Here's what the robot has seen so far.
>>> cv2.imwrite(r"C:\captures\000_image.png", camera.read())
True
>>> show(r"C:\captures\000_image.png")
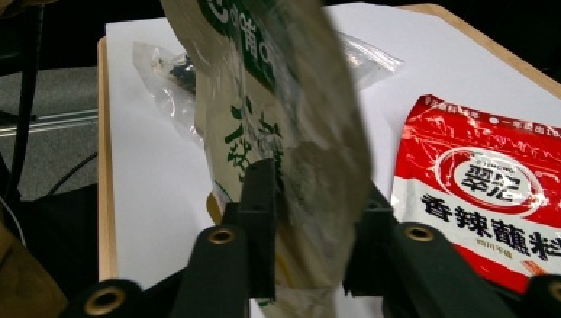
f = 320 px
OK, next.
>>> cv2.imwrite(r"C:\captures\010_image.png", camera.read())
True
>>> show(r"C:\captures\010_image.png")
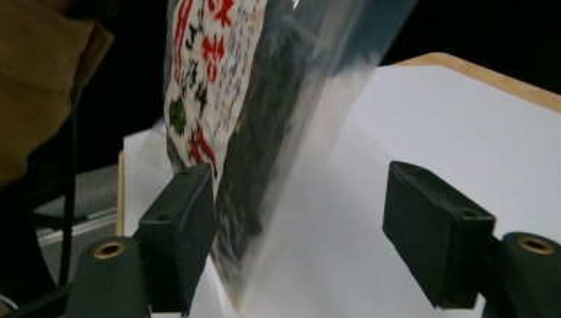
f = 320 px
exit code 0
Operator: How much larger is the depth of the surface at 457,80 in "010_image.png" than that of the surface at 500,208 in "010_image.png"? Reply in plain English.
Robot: The surface at 457,80 in "010_image.png" sits 18.5 centimeters further back.
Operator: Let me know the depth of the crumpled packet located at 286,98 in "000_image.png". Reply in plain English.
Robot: Roughly 7.9 centimeters.
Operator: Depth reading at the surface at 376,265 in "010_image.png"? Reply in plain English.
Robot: The surface at 376,265 in "010_image.png" sits about 25.1 centimeters away.
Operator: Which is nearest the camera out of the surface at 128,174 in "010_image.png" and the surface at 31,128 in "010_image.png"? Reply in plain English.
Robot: The surface at 31,128 in "010_image.png" is in front.
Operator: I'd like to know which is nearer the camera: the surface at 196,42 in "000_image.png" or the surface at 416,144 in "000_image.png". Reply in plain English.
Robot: The surface at 196,42 in "000_image.png", I think.
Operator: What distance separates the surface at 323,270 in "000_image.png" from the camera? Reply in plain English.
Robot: Its depth is about 8.5 centimeters.
